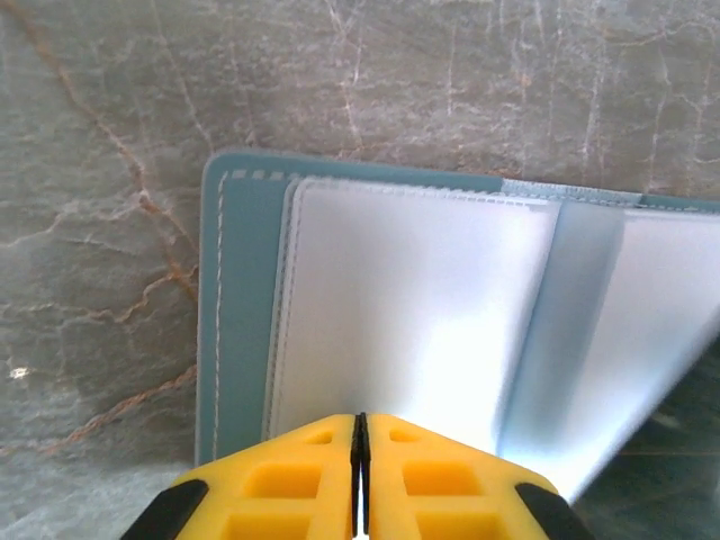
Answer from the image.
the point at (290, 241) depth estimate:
3.3 in
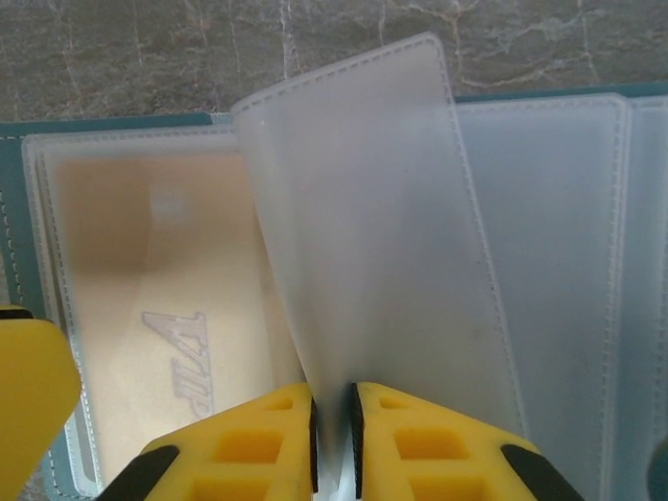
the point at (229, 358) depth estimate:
3.9 in
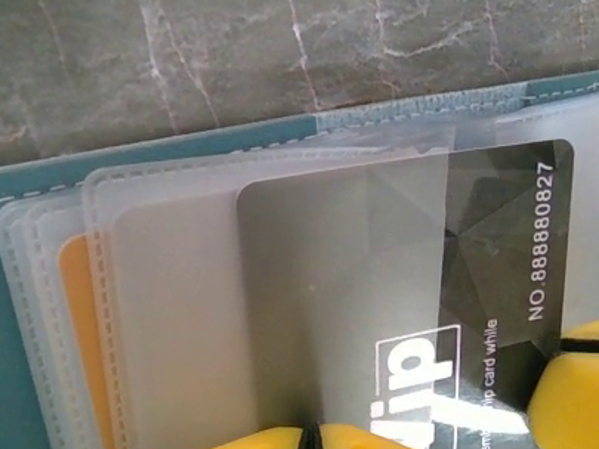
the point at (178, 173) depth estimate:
3.1 in
